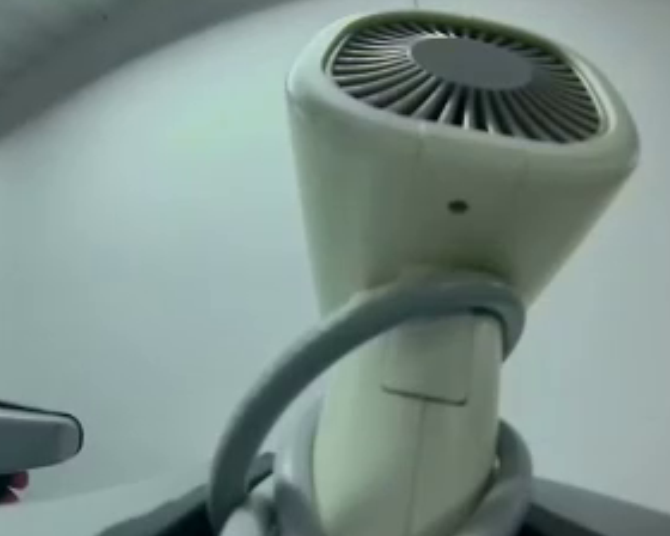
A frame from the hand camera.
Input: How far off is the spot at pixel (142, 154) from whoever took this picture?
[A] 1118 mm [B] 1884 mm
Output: [A] 1118 mm
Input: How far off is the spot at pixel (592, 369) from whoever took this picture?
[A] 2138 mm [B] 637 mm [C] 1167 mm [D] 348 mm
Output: [B] 637 mm
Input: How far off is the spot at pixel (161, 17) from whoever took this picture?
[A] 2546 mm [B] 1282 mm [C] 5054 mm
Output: [B] 1282 mm
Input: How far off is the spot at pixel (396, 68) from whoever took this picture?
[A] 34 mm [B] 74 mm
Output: [B] 74 mm
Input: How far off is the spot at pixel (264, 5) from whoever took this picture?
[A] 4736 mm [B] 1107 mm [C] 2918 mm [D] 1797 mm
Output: [B] 1107 mm
